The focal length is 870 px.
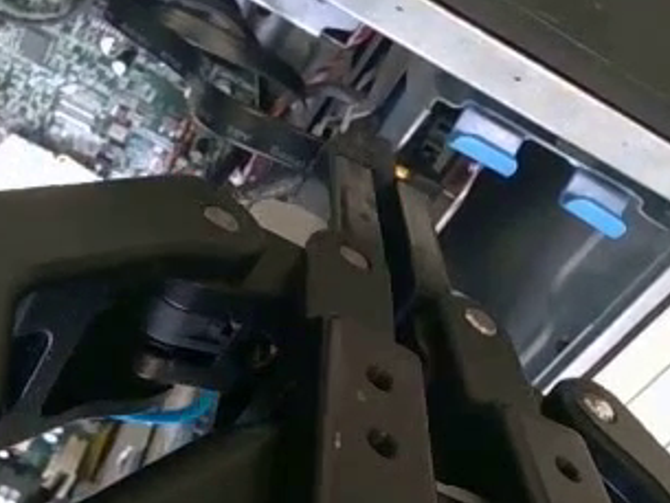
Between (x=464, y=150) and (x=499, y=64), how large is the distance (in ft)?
0.087

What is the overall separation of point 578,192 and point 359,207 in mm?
82

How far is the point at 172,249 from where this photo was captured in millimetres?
105

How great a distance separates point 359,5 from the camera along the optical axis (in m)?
0.170

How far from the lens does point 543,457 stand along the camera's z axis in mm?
95

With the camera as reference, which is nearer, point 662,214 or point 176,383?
point 176,383

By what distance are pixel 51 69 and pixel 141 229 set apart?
0.901ft

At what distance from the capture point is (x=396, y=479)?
82 mm

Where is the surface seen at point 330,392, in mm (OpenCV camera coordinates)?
(0, 14, 89)

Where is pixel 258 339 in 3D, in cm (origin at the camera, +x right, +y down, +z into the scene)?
(-1.0, 1.1, 11.3)

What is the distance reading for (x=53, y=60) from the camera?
34.8cm

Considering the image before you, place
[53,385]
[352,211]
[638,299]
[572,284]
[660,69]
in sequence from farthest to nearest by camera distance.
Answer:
[572,284] → [638,299] → [660,69] → [352,211] → [53,385]

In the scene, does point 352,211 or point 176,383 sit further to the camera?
point 352,211

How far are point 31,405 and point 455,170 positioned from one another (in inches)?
5.48

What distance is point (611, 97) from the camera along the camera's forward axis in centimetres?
17.7

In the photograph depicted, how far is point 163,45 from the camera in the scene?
0.333 meters

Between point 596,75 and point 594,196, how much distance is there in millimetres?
38

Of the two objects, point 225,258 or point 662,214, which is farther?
point 662,214

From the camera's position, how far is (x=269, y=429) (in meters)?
0.091

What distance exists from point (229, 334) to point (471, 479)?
3.5cm

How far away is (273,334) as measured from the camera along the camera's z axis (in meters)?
0.113

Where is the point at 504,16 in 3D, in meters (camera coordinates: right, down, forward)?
(0.033, -0.046, 0.169)

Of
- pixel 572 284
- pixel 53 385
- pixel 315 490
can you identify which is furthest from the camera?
pixel 572 284
